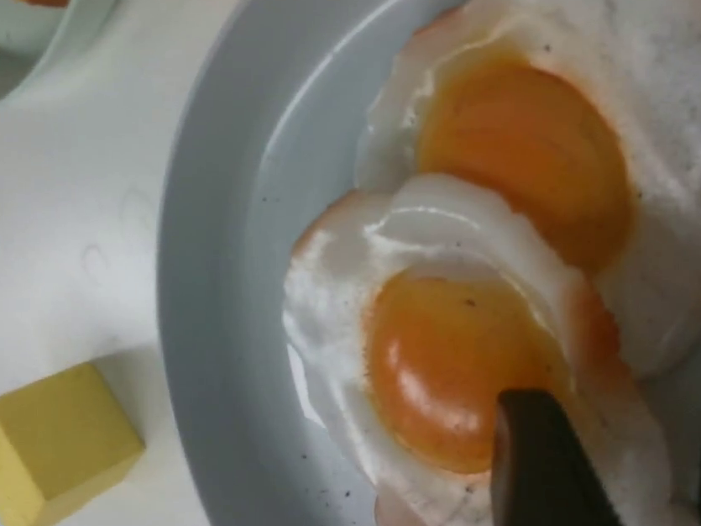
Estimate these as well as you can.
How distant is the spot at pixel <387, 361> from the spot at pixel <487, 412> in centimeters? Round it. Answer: 2
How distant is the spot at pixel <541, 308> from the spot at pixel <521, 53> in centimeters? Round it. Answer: 4
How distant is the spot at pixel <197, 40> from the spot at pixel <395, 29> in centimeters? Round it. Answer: 7
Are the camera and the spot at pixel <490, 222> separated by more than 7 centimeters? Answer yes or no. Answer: Yes
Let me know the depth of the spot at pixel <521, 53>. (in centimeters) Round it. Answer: 11
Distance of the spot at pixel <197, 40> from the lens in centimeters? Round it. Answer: 19
